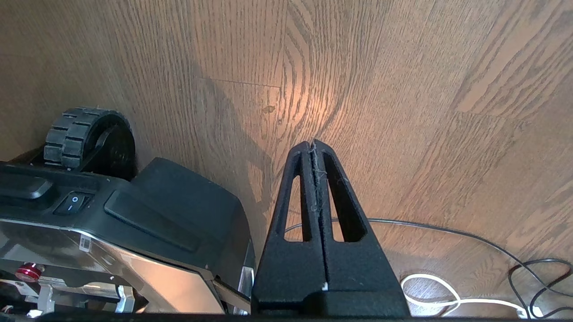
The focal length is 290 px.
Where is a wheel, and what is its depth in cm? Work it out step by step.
Position in the image: (84, 122)
Edge pixels: (64, 112), (92, 150)
Size in the image = √((92 - 64)² + (150 - 112)²) = 47 px
Physical size ≈ 7.0 cm
Distance = focal length · physical size / size in the image = 290 · 7.0 / 47 = 43.2 cm
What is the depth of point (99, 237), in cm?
29.0
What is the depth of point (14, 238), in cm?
31.0
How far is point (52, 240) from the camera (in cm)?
30.5
